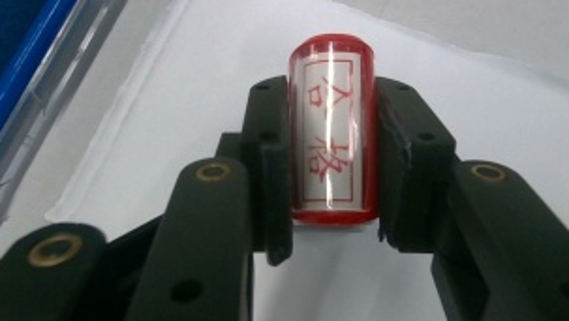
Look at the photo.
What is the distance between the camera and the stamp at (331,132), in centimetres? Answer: about 9.6 cm
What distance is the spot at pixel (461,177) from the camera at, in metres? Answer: about 0.077 m
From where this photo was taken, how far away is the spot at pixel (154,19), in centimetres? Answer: about 14.4 cm
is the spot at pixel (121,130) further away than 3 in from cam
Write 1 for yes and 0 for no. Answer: 1
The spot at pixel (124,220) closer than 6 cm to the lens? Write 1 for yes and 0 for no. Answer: 0
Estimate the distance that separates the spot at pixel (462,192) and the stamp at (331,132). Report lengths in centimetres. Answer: about 3.4 cm
